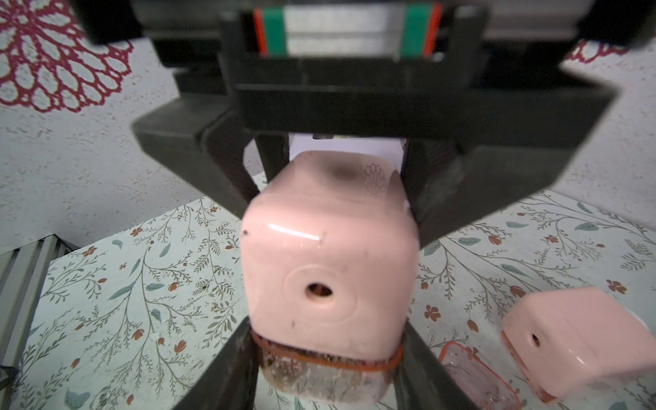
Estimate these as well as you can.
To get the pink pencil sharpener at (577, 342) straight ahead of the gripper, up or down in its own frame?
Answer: down
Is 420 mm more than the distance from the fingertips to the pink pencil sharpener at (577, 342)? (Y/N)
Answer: Y
